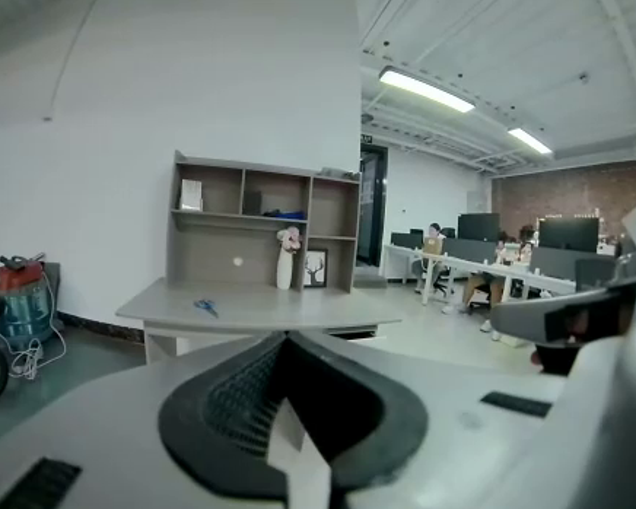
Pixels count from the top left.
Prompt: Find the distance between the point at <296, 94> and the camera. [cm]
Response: The depth is 101.7cm.

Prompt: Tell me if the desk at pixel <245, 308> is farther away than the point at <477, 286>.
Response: no

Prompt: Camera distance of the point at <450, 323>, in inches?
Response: The camera is 101.0in from the point at <450, 323>.

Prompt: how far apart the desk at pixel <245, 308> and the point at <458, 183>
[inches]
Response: roughly 212.7in

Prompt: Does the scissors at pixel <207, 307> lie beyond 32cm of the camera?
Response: yes

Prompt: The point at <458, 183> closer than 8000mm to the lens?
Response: yes

